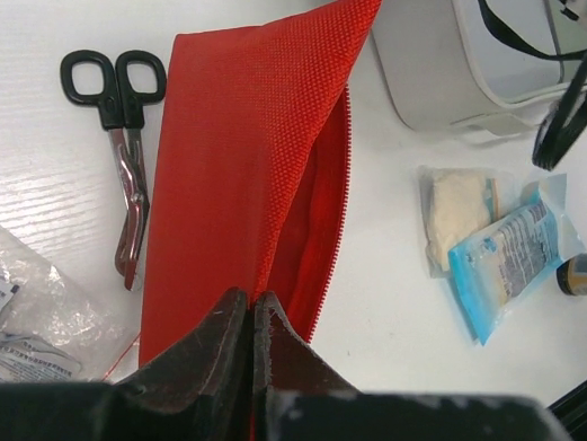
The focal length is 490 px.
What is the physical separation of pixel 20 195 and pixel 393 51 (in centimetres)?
28.9

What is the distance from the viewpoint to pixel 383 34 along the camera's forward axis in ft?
1.301

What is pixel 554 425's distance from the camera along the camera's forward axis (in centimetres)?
3.3

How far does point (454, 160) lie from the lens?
44.5 centimetres

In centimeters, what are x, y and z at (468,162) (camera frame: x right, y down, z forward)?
(15.8, -5.2, 45.5)

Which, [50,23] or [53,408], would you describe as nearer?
[53,408]

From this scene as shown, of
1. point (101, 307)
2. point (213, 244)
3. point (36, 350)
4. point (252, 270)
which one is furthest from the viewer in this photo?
point (101, 307)

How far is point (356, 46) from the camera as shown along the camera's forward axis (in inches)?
5.37

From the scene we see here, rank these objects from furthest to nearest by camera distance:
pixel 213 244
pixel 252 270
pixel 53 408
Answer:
pixel 213 244, pixel 252 270, pixel 53 408

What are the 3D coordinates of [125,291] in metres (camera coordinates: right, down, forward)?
(-0.101, 0.042, 0.286)

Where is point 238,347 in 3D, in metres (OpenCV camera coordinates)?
(-0.011, 0.026, 0.097)

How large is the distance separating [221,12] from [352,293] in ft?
0.726

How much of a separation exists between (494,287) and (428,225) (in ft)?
0.283

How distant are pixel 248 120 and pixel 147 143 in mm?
172

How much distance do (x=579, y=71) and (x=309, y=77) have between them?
0.137 meters

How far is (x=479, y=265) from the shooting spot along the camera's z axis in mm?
428

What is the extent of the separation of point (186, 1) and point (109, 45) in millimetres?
63

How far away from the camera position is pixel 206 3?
333 mm

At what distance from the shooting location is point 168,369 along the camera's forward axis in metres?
0.083

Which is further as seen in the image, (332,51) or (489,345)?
(489,345)

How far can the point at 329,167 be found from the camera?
0.555ft

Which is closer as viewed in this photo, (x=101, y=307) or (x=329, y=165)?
(x=329, y=165)

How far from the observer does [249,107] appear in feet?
0.494
